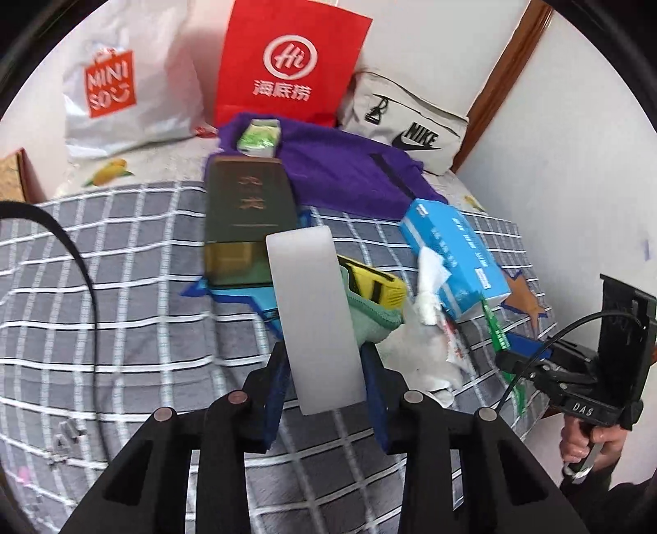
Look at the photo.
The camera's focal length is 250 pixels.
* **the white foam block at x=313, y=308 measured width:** 30 mm.
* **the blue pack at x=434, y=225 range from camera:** 276 mm.
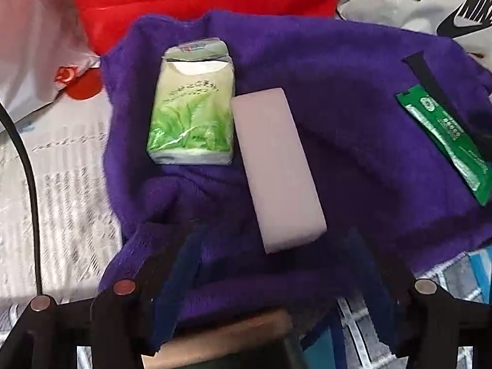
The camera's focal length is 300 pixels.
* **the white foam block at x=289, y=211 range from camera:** 139 mm.
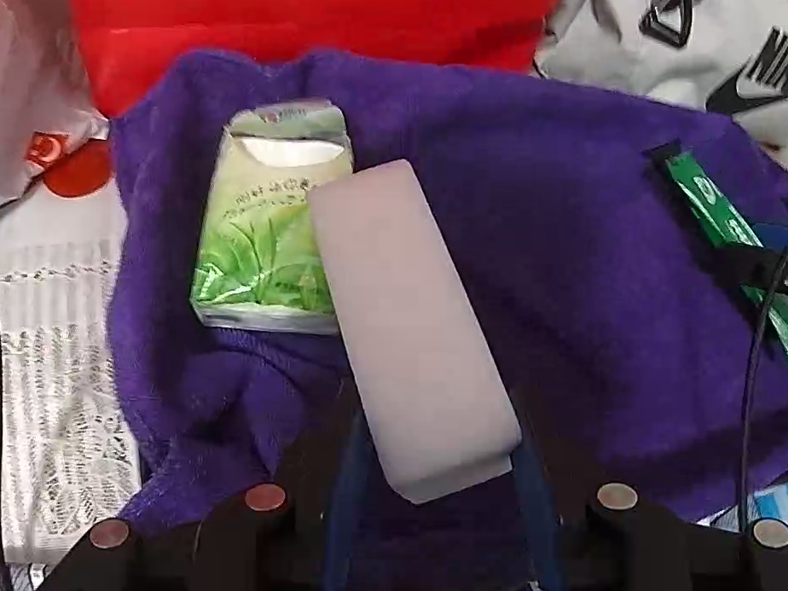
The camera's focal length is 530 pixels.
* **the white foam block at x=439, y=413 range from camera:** 101 mm.
